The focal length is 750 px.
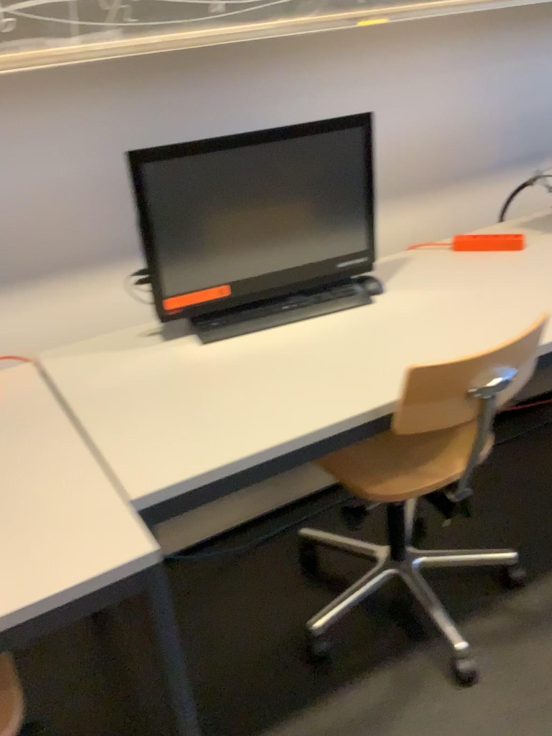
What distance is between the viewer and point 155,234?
1.68 metres

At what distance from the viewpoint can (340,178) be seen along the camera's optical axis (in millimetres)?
1777

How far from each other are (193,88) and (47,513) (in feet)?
3.97

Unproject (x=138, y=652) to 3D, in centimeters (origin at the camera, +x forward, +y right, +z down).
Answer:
(187, -34, 71)

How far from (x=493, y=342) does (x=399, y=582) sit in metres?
0.73

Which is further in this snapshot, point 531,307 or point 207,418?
point 531,307

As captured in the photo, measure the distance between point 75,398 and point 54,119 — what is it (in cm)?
72

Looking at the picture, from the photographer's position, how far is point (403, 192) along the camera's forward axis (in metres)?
2.36

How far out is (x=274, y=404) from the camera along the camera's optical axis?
56.4 inches

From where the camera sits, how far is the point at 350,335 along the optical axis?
1.69 m

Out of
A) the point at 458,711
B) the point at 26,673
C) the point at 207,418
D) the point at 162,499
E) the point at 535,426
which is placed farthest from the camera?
the point at 535,426

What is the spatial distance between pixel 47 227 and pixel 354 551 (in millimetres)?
1178

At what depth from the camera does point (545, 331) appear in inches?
60.5

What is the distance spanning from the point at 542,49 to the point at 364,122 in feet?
3.42

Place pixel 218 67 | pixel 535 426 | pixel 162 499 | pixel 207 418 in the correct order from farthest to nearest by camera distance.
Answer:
pixel 535 426, pixel 218 67, pixel 207 418, pixel 162 499

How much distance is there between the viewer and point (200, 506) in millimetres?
2262

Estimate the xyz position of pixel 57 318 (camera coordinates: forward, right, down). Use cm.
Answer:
(197, -57, -13)

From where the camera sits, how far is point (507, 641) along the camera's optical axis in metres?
1.77

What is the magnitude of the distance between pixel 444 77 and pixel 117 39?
114 cm

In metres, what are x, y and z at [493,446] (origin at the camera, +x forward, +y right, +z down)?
(2.49, 0.73, 0.26)

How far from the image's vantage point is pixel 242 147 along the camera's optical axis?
1.65m

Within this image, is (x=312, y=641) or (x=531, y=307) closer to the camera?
(x=531, y=307)

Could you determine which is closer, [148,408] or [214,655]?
[148,408]
